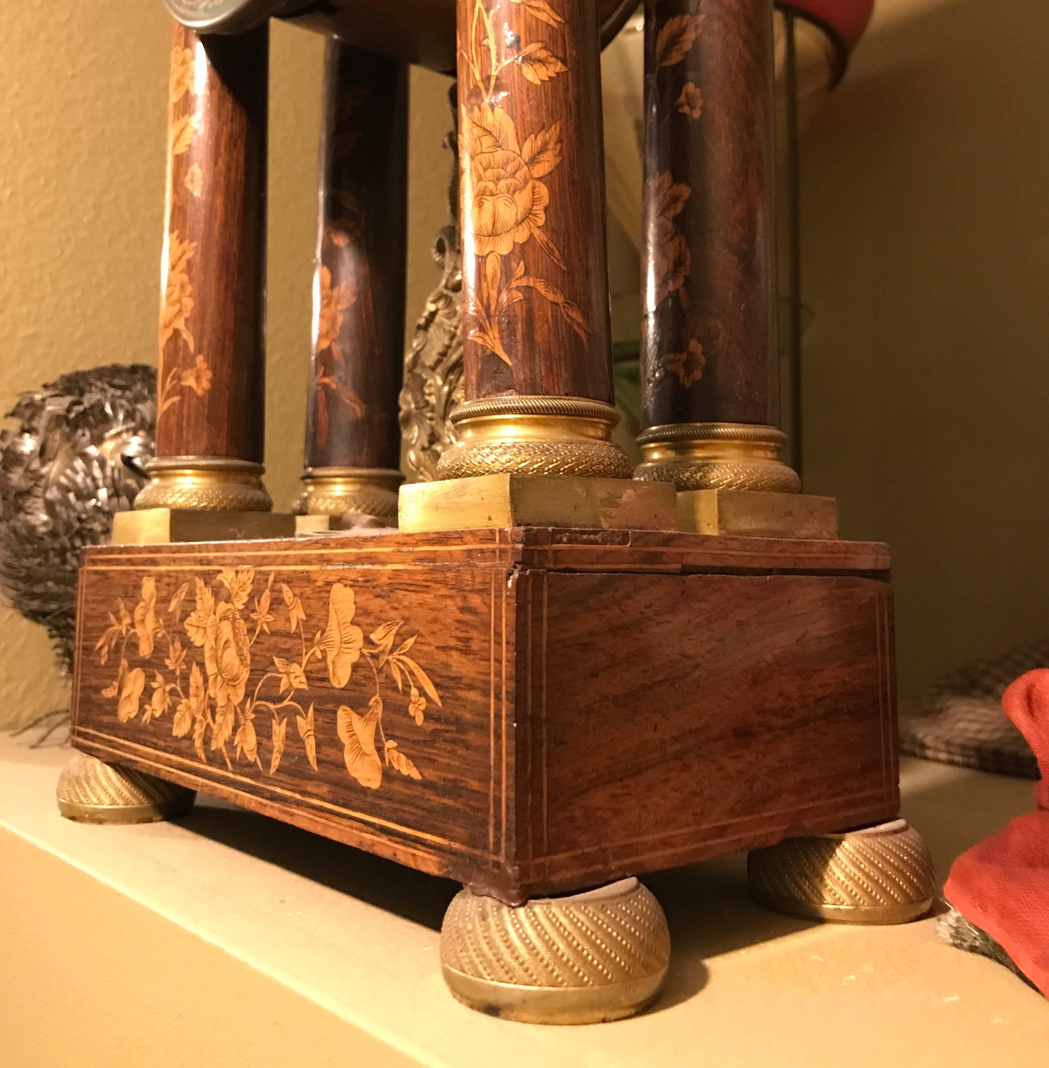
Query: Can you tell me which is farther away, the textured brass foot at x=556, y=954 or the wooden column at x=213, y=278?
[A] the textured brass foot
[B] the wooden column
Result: B
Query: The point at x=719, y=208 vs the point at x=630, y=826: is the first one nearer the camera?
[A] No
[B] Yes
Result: A
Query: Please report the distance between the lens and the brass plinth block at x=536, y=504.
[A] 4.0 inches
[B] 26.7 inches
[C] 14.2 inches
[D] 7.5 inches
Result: C
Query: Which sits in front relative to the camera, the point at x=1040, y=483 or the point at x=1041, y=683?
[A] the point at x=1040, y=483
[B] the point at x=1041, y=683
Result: B
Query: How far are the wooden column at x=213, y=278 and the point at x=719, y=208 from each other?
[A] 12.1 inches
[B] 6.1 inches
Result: B
